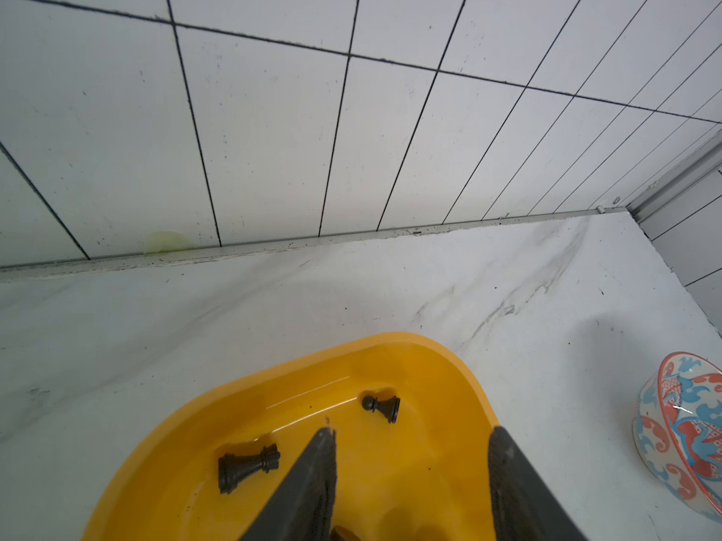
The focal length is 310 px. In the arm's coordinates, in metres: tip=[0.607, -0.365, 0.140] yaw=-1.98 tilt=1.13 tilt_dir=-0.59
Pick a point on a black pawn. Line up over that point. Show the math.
Black pawn: pixel (381, 407)
Where the gripper would land: (335, 471)
Offset right in the picture ≈ 0.023 m
Offset up in the picture ≈ 0.032 m
Picture right, in the arm's axes = (cos(yaw), sin(yaw)) = (cos(-1.98), sin(-1.98)) = (-0.398, -0.917)
Picture up, in the arm's axes = (-sin(yaw), cos(yaw)) = (0.917, -0.398)
Move = offset right · picture right + offset up · picture up = 0.023 · (-0.398, -0.917) + 0.032 · (0.917, -0.398) = (0.020, -0.034) m
Target = tip + move = (0.607, -0.365) + (0.020, -0.034) = (0.627, -0.399) m
Distance to move = √(0.020² + (-0.034)²) = 0.039 m
Lined up to begin with (within 0.02 m)? 0.039 ≥ 0.02, so no
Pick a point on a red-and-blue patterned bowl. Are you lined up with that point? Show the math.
Red-and-blue patterned bowl: pixel (715, 447)
Where the gripper would land: (335, 471)
Offset right in the picture ≈ 0.312 m
Offset up in the picture ≈ 0.021 m
Picture right, in the arm's axes = (cos(yaw), sin(yaw)) = (cos(-1.98), sin(-1.98)) = (-0.398, -0.917)
Picture up, in the arm's axes = (-sin(yaw), cos(yaw)) = (0.917, -0.398)
Move = offset right · picture right + offset up · picture up = 0.312 · (-0.398, -0.917) + 0.021 · (0.917, -0.398) = (-0.105, -0.294) m
Target = tip + move = (0.607, -0.365) + (-0.105, -0.294) = (0.502, -0.659) m
Distance to move = √((-0.105)² + (-0.294)²) = 0.312 m
Lined up (within 0.02 m)? 0.312 ≥ 0.02, so no
